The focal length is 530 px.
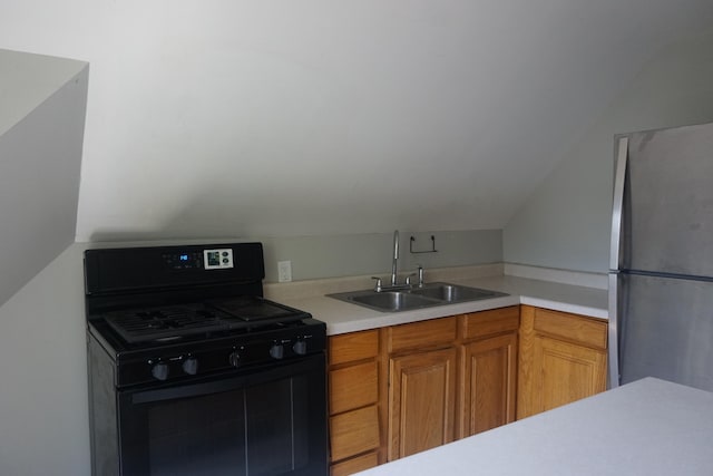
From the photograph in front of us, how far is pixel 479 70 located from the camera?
213 cm

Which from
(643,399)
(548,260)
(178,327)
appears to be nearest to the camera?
(643,399)

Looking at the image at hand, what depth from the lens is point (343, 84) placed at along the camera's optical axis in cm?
191

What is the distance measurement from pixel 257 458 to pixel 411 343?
2.61 ft

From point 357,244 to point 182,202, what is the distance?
3.26 ft

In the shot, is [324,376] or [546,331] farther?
[546,331]

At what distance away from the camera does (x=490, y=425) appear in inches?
101

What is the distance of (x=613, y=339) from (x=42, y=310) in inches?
87.5

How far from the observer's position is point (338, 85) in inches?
74.9

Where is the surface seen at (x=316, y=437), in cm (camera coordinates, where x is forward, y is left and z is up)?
(191, 14, -72)

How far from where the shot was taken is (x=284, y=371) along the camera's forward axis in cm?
181

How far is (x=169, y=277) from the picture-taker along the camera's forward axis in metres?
2.14

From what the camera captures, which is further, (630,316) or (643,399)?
(630,316)

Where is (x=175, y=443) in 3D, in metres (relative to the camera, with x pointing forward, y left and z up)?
(1.62, 0.56, -0.63)

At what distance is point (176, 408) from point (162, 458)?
0.15m

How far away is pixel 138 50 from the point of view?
1466 millimetres

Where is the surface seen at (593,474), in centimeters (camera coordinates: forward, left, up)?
(83, -37, -37)

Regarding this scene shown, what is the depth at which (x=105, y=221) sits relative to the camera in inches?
79.8

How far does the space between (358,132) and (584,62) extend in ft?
3.65

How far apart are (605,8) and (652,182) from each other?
2.34 feet

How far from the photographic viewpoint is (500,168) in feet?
9.32

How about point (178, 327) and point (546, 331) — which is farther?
point (546, 331)

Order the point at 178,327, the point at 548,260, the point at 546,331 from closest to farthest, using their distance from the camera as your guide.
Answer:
the point at 178,327 < the point at 546,331 < the point at 548,260
